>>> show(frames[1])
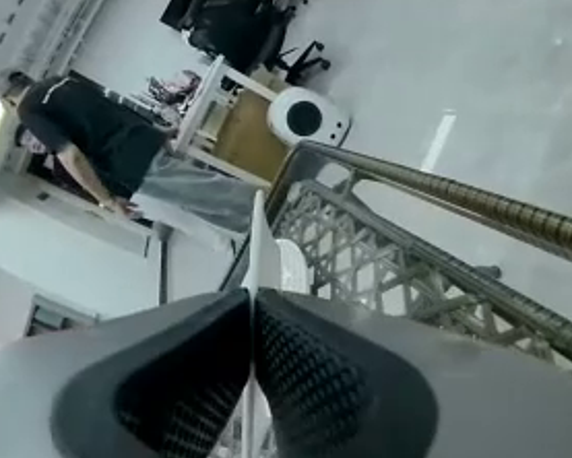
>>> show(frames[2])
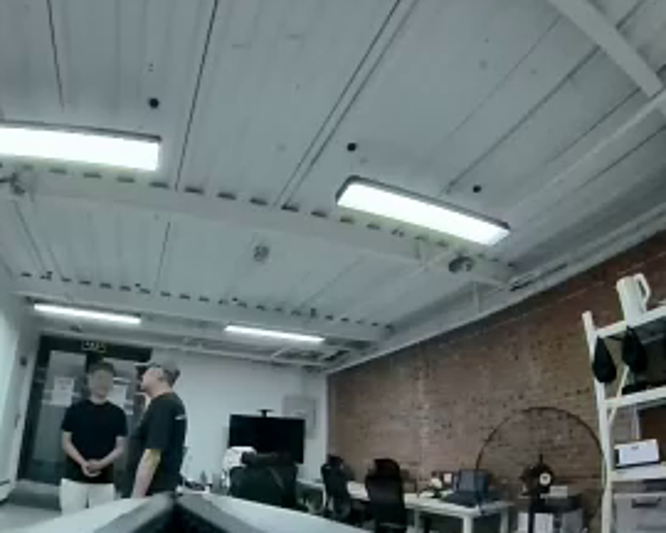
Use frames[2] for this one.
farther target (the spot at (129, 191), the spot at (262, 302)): the spot at (262, 302)
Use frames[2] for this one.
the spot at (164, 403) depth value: 1.8 m
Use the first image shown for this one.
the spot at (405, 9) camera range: 1.5 m
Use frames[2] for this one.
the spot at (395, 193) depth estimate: 2.2 m
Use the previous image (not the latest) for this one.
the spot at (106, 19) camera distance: 3.5 m
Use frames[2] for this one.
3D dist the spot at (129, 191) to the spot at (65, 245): 1.3 m
